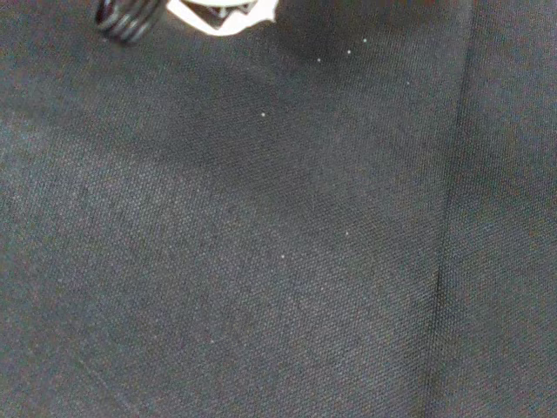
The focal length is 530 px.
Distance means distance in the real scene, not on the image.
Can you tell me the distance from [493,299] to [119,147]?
0.104 meters

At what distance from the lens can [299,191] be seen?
13.8cm

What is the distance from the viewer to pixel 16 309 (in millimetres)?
117

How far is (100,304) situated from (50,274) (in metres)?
0.013

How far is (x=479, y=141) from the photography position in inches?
6.07

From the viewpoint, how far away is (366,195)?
142 millimetres

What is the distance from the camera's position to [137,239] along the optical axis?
126mm

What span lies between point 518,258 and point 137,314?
4.01 inches

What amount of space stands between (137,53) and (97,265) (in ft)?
0.181

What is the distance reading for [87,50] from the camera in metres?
0.135

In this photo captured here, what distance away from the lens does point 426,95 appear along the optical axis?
0.154m

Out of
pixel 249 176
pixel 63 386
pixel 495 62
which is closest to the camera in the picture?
pixel 63 386

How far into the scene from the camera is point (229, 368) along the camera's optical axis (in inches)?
4.87

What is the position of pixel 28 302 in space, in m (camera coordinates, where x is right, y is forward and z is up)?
(-0.056, 0.118, -0.020)

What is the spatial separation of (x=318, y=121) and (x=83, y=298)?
74 millimetres

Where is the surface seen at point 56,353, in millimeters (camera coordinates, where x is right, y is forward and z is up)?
(-49, 117, -31)

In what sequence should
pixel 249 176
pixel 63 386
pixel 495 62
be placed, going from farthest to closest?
pixel 495 62
pixel 249 176
pixel 63 386

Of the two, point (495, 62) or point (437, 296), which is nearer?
point (437, 296)

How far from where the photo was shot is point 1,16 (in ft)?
0.434

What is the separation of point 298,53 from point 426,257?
0.216 ft

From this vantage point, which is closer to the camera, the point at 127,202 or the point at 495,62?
the point at 127,202

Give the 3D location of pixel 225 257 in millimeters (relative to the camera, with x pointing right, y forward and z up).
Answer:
(-13, 130, -12)
